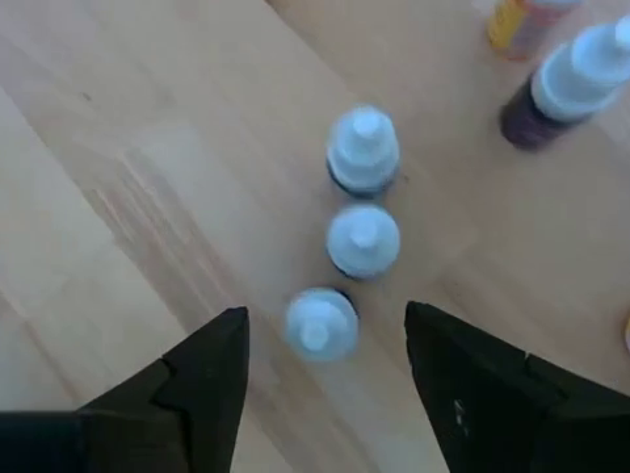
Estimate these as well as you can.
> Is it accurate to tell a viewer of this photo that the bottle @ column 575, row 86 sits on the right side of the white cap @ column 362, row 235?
Yes.
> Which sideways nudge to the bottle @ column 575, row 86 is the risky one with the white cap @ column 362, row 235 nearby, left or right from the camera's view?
Left.
